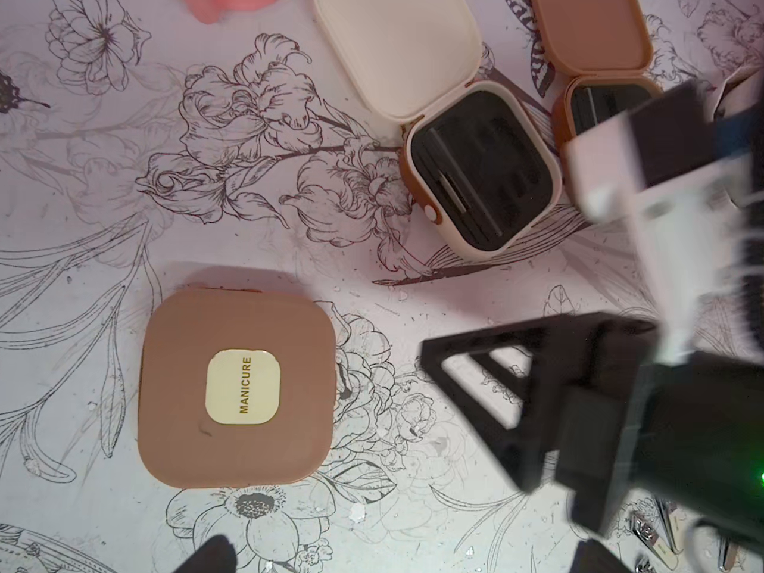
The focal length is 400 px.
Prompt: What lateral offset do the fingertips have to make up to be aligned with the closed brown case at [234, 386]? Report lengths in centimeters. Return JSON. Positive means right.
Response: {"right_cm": -10.2}

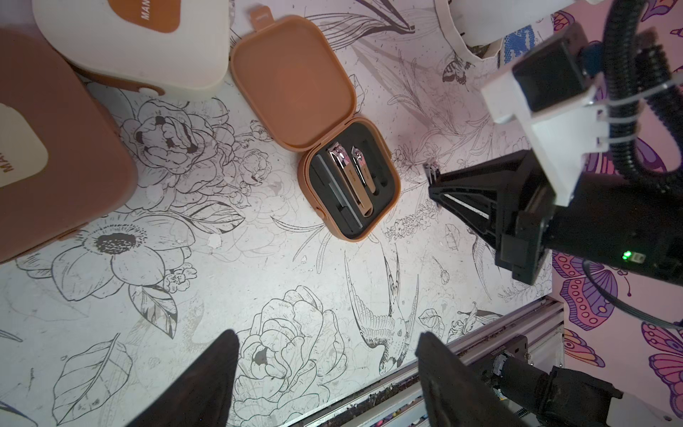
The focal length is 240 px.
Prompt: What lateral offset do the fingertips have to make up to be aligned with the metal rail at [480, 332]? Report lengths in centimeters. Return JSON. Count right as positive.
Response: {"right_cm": 25.9}

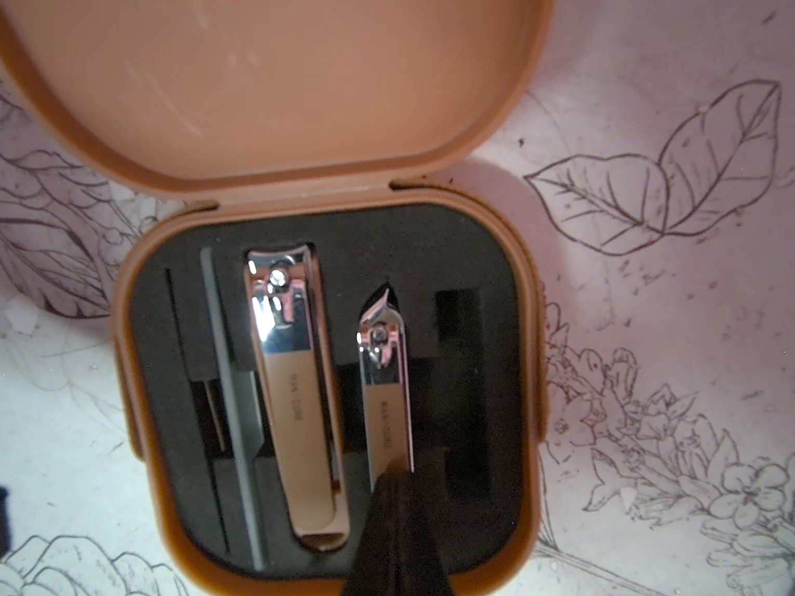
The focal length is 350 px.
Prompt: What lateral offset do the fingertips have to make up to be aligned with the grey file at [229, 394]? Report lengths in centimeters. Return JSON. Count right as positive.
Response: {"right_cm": -4.5}

